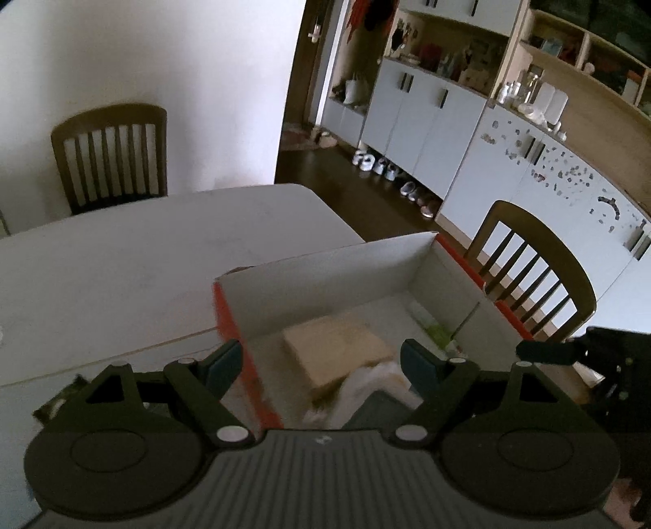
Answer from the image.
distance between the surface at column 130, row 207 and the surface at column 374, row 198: 195 cm
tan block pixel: column 338, row 346
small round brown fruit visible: NO
